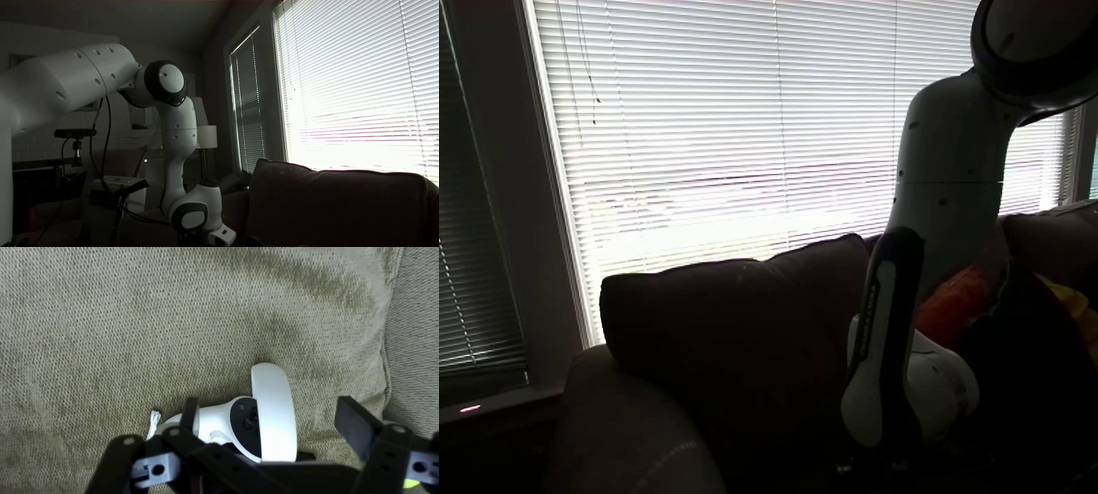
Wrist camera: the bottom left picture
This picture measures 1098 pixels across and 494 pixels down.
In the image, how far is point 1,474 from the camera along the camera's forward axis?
0.267m

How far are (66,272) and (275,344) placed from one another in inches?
7.80

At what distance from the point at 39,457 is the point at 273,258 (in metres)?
0.307

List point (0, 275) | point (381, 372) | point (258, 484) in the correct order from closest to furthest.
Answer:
point (258, 484)
point (0, 275)
point (381, 372)

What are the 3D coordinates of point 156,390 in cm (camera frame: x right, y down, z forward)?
(-6.3, 2.0, 25.6)

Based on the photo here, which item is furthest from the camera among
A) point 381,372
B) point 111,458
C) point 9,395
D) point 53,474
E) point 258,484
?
point 381,372

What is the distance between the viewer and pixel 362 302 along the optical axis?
0.262 meters

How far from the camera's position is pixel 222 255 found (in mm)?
226

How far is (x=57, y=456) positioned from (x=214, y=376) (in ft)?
0.607

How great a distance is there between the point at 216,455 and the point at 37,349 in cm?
22.5

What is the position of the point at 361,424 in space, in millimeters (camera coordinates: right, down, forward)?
(73, 28, 130)

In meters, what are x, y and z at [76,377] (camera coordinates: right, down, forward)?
(-0.137, 0.006, 0.245)

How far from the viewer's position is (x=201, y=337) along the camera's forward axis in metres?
0.244

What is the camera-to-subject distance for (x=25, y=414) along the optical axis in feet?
0.830

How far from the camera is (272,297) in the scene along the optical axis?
0.796 ft

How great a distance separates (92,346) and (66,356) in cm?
2.5

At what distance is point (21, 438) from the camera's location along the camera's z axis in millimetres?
259

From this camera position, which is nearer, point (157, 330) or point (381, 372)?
point (157, 330)

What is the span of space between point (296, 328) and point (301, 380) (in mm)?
57

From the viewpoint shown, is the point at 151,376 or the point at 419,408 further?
the point at 419,408

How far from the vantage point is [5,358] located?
23.6 cm

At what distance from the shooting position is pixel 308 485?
0.085 meters

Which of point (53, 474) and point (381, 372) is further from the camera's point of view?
point (381, 372)
